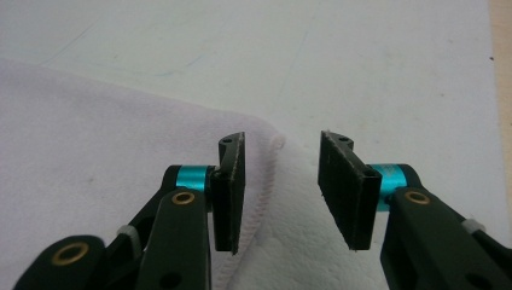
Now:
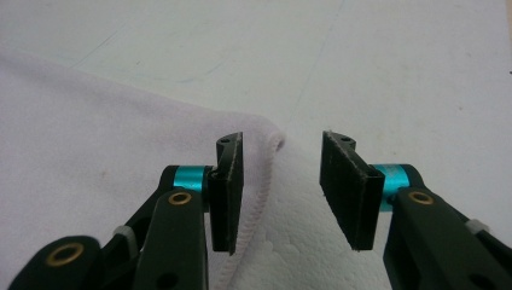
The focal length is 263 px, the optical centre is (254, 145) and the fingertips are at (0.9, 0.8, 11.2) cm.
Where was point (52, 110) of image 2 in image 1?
[28, 115]
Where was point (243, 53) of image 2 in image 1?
[224, 45]
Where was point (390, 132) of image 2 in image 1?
[373, 120]
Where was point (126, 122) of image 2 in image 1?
[110, 123]
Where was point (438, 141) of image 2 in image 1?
[420, 129]
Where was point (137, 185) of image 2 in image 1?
[127, 191]
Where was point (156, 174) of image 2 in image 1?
[149, 178]
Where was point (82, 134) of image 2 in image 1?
[64, 139]
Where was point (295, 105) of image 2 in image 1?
[277, 96]
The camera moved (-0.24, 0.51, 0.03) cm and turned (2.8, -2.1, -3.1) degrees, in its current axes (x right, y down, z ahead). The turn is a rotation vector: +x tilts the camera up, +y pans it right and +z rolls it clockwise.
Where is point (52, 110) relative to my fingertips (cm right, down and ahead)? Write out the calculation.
In image 1: (28, 115)
Lens distortion: small
With the camera's turn undone = (28, 115) rotated by (-2.8, 2.1, 3.1) degrees = (47, 117)
Disparity in y = 117 - 110 = 7 px, too small to triangulate
Depth ≈ 20.3 cm
Right of the camera ≈ -15.8 cm
Down from the camera ≈ -2.7 cm
From the fingertips = (right, down, depth) - fingertips = (-15.8, -2.7, 20.3) - (0.9, 0.8, 11.2) = (-16.7, -3.5, 9.1) cm
Between the fingers? no
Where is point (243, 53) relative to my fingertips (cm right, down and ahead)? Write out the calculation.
In image 1: (224, 45)
Lens distortion: small
With the camera's turn undone = (224, 45) rotated by (-2.8, 2.1, 3.1) degrees = (239, 59)
Disparity in y = 59 - 53 = 6 px, too small to triangulate
Depth ≈ 21.3 cm
Right of the camera = (x - centre x) · depth / focal length = (243 - 254) · 21.3 / 263 = -0.9 cm
Down from the camera = (y - centre y) · depth / focal length = (53 - 145) · 21.3 / 263 = -7.5 cm
From the fingertips = (right, down, depth) - fingertips = (-0.9, -7.5, 21.3) - (0.9, 0.8, 11.2) = (-1.8, -8.3, 10.1) cm
Between the fingers? no
